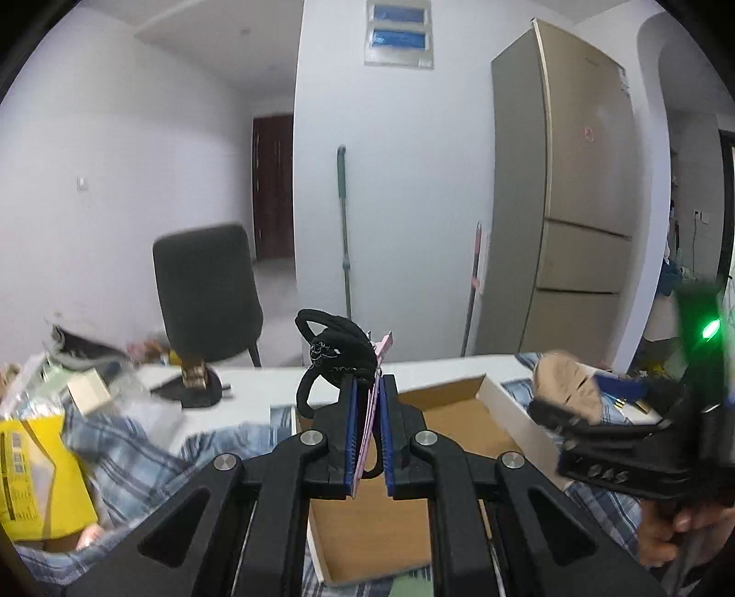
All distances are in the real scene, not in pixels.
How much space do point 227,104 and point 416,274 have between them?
3122 millimetres

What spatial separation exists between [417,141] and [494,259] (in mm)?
666

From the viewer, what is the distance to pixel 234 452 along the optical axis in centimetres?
24.2

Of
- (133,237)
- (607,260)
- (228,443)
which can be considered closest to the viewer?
(228,443)

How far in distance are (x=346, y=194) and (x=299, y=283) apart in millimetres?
484

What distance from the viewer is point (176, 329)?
88.2cm

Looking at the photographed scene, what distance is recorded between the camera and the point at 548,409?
0.505ft

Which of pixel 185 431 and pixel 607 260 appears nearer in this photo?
pixel 185 431

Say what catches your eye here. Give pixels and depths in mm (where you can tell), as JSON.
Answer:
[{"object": "open cardboard box", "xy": [460, 413], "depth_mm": 321}, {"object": "yellow packet", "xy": [32, 469]}, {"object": "blue plaid cloth", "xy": [138, 441]}, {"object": "cushion", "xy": [565, 381], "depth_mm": 169}, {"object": "white table", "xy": [257, 386], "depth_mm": 377}, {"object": "dark chair", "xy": [207, 290], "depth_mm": 867}]

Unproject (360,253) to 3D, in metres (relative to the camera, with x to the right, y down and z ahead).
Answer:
(-0.031, -0.268, 1.320)

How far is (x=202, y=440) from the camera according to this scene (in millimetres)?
258

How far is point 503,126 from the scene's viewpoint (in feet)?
3.192

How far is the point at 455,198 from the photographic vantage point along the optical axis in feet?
3.993

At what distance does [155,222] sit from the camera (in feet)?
5.435

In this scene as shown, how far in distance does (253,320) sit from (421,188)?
37.12 inches

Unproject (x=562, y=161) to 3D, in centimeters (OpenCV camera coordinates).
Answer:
(65.9, -50.0, 68.2)

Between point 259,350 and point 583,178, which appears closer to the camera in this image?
point 583,178

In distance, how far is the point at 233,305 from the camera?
964 millimetres
